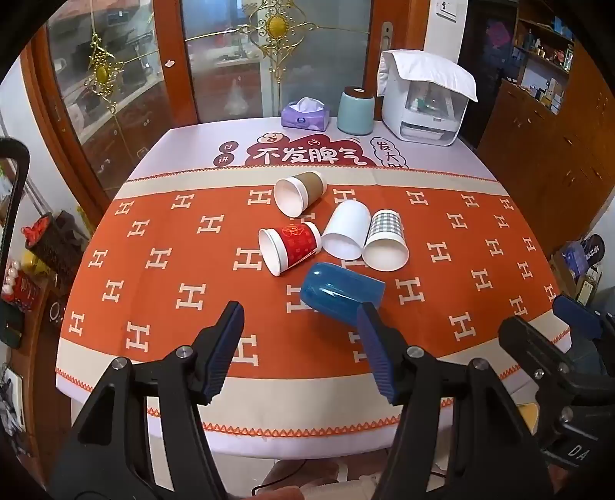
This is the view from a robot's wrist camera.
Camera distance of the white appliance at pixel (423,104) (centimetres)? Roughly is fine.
56 centimetres
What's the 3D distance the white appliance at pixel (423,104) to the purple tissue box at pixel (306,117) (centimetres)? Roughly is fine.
37 centimetres
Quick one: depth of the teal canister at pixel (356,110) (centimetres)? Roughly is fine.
60 centimetres
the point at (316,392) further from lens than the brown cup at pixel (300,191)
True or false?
False
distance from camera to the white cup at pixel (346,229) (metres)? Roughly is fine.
0.35 metres
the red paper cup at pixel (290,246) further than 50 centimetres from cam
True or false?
False
